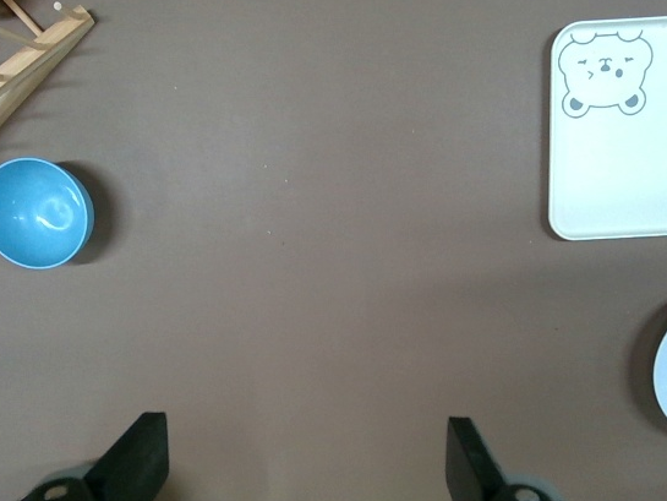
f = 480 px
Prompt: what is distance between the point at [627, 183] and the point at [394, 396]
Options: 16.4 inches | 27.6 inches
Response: 16.4 inches

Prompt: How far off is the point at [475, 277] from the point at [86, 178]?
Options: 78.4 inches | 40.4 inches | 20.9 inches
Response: 20.9 inches

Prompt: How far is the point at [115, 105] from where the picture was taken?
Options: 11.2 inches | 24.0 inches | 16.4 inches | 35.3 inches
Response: 24.0 inches

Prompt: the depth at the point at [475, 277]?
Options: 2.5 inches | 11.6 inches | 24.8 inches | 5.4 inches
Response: 24.8 inches

